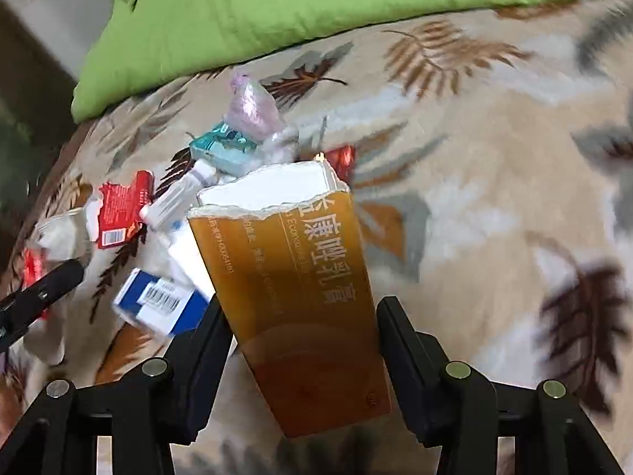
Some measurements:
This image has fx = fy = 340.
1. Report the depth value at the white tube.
17.7cm.
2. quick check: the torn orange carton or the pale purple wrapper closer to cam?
The torn orange carton.
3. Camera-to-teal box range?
25.3cm.
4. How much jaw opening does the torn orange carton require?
4.4cm.
